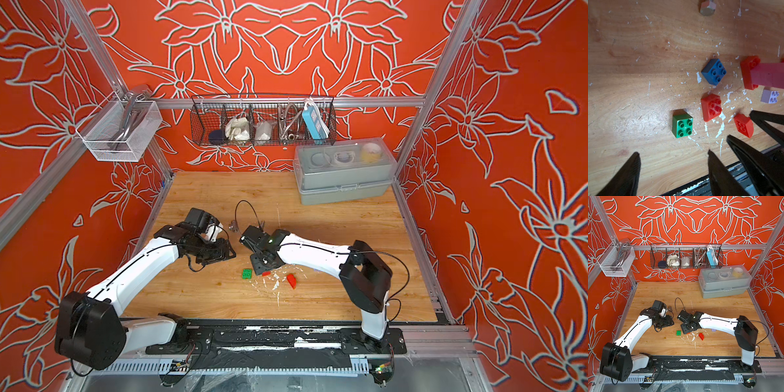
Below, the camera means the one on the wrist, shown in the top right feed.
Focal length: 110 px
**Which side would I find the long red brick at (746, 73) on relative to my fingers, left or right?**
Right

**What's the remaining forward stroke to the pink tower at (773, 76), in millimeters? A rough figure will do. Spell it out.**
One hundred twenty-seven millimetres

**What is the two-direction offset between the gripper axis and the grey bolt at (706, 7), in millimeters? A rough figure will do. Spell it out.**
Fifty-one millimetres to the right and one hundred twenty-two millimetres up

